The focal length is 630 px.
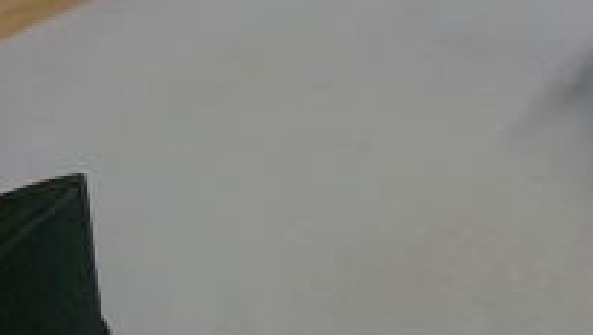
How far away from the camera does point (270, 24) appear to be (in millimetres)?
437

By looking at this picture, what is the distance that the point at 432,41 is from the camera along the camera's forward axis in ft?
1.383

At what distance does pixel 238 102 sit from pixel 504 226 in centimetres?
16.5

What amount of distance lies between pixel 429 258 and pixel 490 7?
25.7 cm

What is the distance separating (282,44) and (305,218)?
6.27 inches

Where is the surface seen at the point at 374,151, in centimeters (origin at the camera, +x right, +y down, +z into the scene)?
(4.2, -0.8, 33.5)

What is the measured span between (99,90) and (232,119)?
0.275ft

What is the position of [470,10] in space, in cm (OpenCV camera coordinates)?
(12.8, -11.6, 45.5)

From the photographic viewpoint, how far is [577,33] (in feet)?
1.413

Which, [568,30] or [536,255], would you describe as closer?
[536,255]

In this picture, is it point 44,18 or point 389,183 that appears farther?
point 44,18

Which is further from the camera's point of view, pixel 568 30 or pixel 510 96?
pixel 568 30

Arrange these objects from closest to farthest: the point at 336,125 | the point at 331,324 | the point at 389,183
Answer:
the point at 331,324 → the point at 389,183 → the point at 336,125

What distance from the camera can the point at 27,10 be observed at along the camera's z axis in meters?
0.486

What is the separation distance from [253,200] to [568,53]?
247 millimetres

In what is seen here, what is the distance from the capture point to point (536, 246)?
0.284 metres

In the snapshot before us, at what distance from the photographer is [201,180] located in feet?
1.043

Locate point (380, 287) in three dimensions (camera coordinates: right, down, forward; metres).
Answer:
(0.036, 0.051, 0.267)

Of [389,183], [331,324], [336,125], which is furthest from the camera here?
[336,125]

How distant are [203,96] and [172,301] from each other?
146 mm

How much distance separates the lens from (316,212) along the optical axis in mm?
300

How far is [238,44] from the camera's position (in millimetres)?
417

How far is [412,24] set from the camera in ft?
1.442
